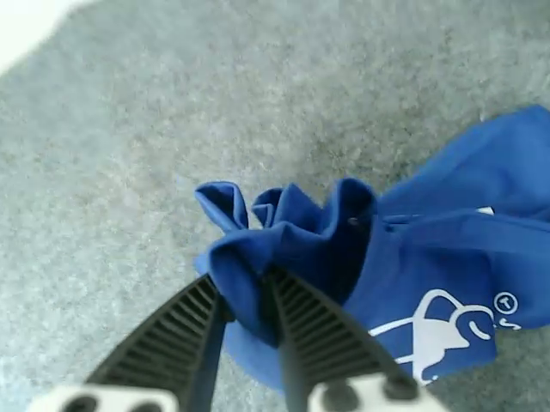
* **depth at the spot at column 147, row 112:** 0.351m
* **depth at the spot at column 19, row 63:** 0.413m
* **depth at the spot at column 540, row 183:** 0.218m
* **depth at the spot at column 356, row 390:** 0.075m
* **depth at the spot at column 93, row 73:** 0.379m
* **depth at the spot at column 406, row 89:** 0.286m
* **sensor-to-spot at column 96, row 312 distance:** 0.327m
